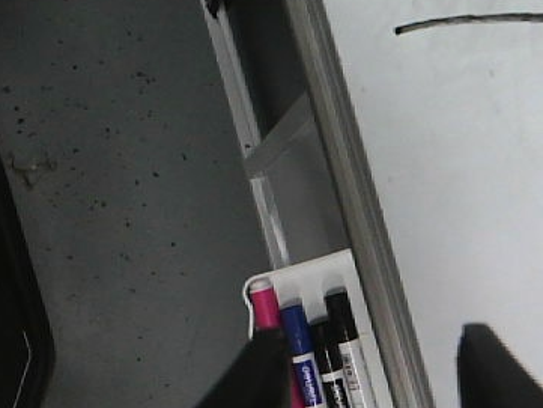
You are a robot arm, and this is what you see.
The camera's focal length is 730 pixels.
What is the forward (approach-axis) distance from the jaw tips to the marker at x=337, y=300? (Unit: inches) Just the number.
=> 12.8
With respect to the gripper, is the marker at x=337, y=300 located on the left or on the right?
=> left
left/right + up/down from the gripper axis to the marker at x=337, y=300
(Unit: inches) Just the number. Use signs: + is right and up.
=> (-1.0, -6.8)
